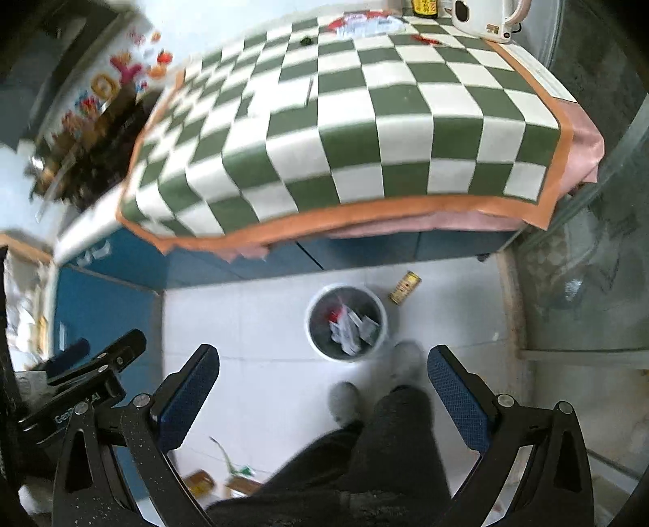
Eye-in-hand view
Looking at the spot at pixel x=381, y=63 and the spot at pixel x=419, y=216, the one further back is the spot at pixel x=419, y=216.
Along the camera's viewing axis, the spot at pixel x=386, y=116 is 26.3 centimetres out.
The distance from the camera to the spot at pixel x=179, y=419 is 7.0 centimetres.
